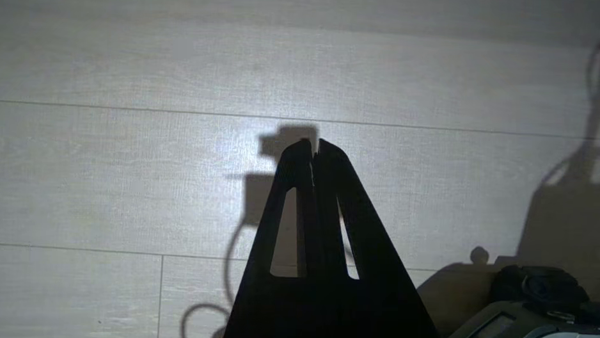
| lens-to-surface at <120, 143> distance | 0.559 meters |
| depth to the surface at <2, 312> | 0.550 meters |
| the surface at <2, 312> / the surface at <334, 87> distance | 0.559 meters |
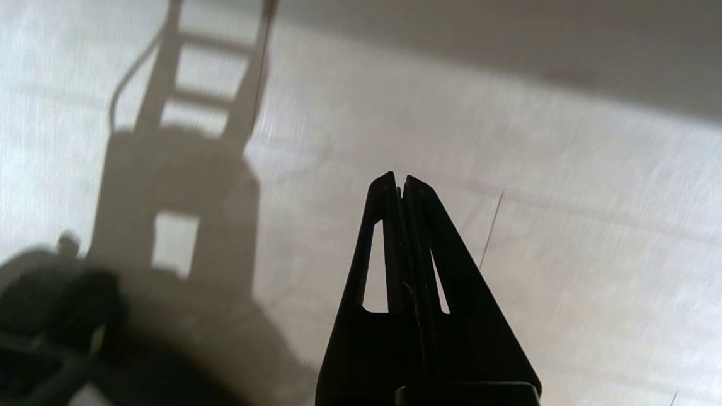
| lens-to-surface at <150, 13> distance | 0.430 meters |
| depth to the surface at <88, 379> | 0.312 meters |
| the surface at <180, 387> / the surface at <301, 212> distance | 0.256 meters |
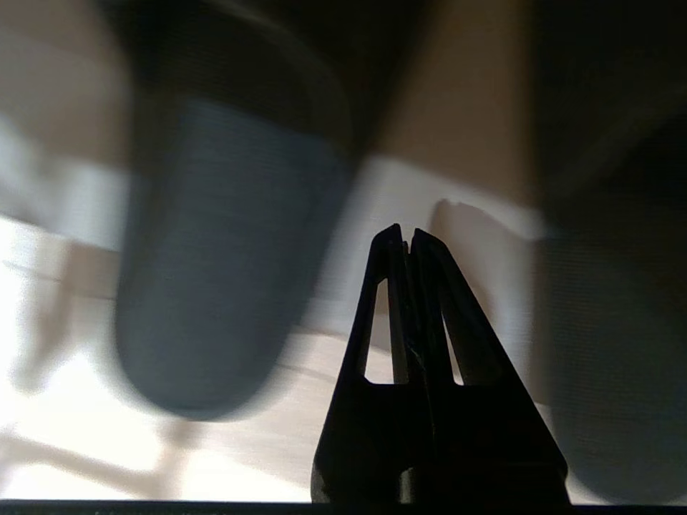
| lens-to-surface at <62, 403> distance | 0.275 meters |
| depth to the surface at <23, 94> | 0.219 meters |
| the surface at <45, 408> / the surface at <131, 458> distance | 0.057 meters |
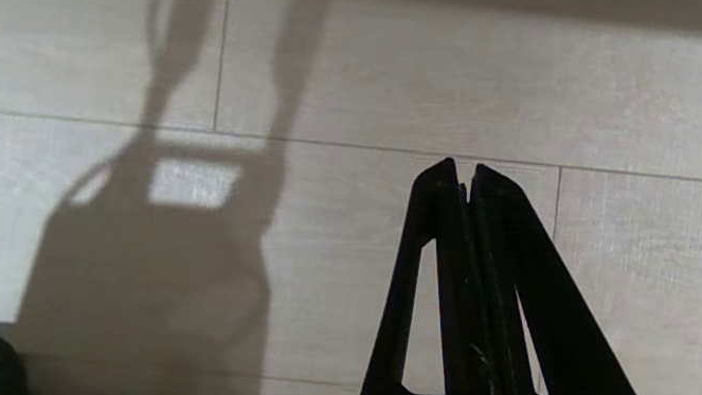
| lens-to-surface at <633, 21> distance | 0.559 meters |
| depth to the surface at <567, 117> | 0.561 meters |
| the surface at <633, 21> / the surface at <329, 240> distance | 0.316 meters |
